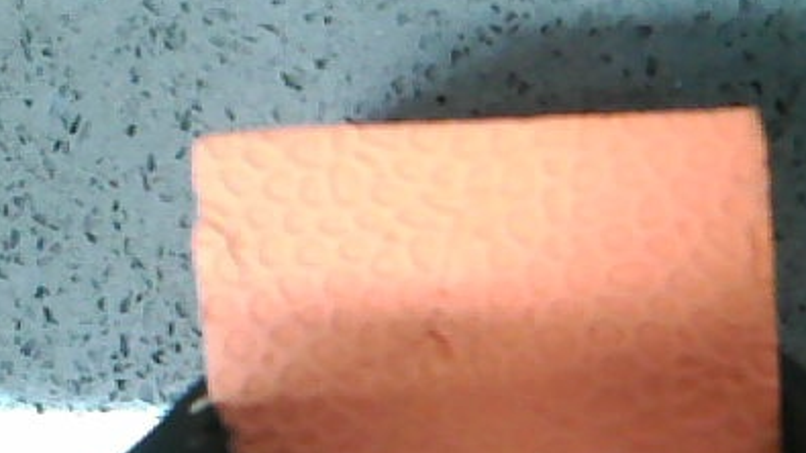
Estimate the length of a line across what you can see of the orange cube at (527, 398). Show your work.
Physical span ≈ 5.5 cm
Edge pixels: (219, 411), (778, 389)
Span in the image = √((778 − 219)² + (411 − 389)²) = 559 px
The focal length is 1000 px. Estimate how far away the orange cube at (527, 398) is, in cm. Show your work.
Depth = focal length × physical span ÷ span in the image = 1000 × 5.5 ÷ 559 = 9.8 cm
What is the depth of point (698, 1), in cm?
16.7
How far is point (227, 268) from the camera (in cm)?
10.5
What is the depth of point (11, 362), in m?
0.175
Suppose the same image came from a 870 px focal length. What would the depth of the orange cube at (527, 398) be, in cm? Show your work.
Depth = focal length × physical span ÷ span in the image = 870 × 5.5 ÷ 559 = 8.6 cm
